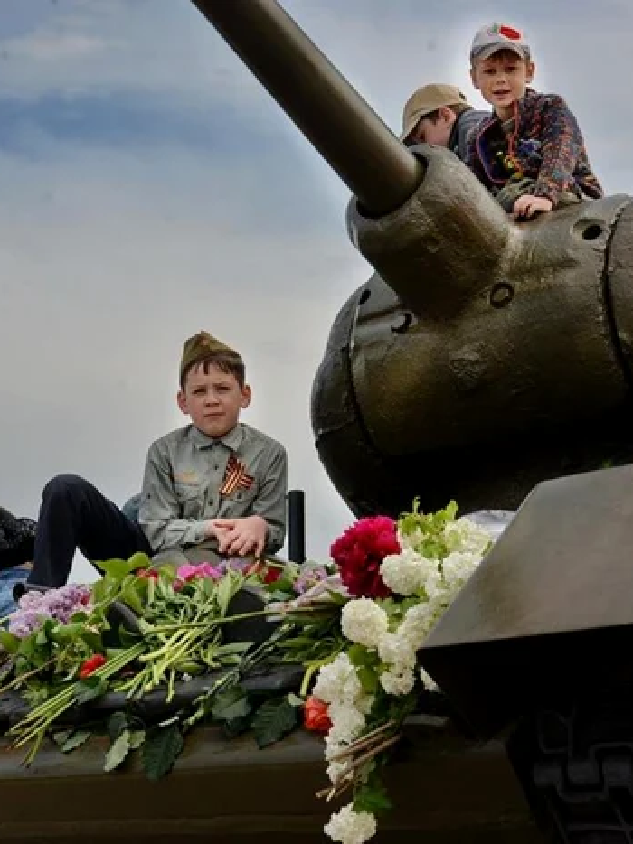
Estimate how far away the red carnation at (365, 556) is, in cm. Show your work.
Edges: (367, 517), (367, 598)
Actual size ~ 18.7 cm
Size in pixels = 598 - 517 = 81 px
Focal length ~ 1730 px
Distance from the camera = focal length * actual size / size in pixels = 1730 * 18.7 / 81 = 399.4 cm
